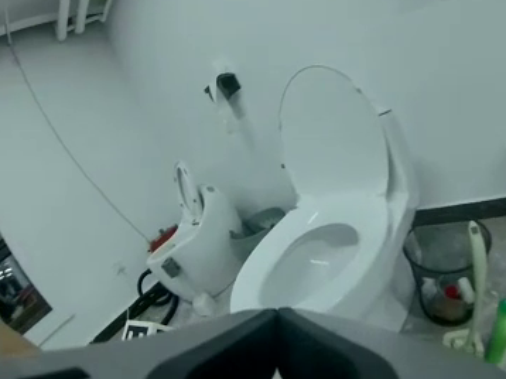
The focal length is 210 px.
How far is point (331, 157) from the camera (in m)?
0.651
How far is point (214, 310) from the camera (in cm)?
115.1
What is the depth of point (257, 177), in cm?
140.1
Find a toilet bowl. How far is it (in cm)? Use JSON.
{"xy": [198, 262], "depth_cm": 116.0}
